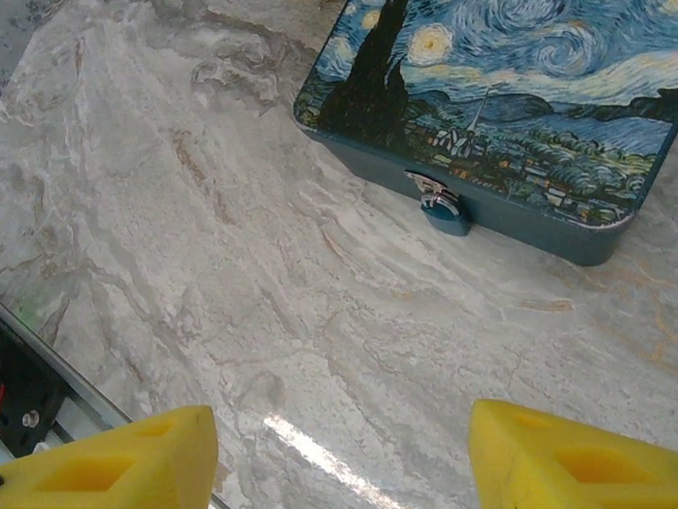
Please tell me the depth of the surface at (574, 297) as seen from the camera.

0.240 metres

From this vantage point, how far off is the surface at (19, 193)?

0.481 metres

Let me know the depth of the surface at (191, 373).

0.332 metres

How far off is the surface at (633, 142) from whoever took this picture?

0.176 metres

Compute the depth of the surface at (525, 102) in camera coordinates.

0.198 metres

